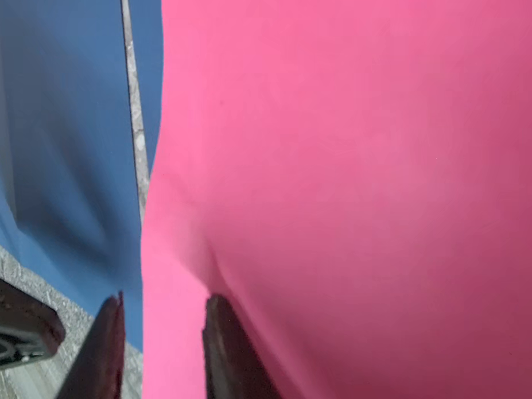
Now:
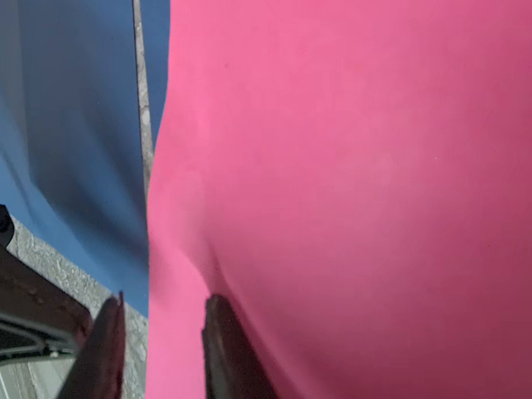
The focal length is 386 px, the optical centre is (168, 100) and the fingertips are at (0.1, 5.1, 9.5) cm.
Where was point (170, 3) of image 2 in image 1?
[165, 21]
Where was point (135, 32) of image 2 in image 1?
[126, 51]
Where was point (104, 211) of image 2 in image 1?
[74, 230]
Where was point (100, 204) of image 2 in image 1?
[70, 224]
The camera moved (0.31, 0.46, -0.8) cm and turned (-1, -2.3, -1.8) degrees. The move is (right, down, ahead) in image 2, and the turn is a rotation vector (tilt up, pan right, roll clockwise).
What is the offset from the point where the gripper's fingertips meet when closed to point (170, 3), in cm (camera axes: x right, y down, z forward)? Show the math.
In image 1: (165, 21)
Lens distortion: small
Without the rotation = (165, 21) rotated by (1, 2.3, 1.8) degrees = (183, 14)
Disparity in x = 183 − 170 = 13 px
Pixels from centre = 183 − 168 = 15 px
Depth = (focal length × move right − pixels from centre × move ahead) ÷ disparity = (386 × 0.31 − 15 × (-0.8)) ÷ 13 = (119.66 − (-12)) ÷ 13 = 131.66 ÷ 13 = 10.1 cm
Right of the camera ≈ 0.0 cm
Down from the camera ≈ -2.4 cm
From the fingertips = (right, down, depth) − fingertips = (0.0, -2.4, 10.1) − (0.1, 5.1, 9.5) = (-0.1, -7.5, 0.6) cm
Between the fingers? no
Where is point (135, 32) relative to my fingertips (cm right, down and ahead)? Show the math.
In image 1: (126, 51)
Lens distortion: small, but non-square pixels can throw off triangulation
Depth ≈ 12.5 cm
Right of the camera = (x − centre x) × depth ÷ focal length = (135 − 168) × 12.5 ÷ 386 = -1.1 cm
Down from the camera = (y − centre y) × depth ÷ focal length = (32 − 100) × 12.5 ÷ 386 = -2.2 cm
From the fingertips = (right, down, depth) − fingertips = (-1.1, -2.2, 12.5) − (0.1, 5.1, 9.5) = (-1.2, -7.3, 3.0) cm
Between the fingers? no
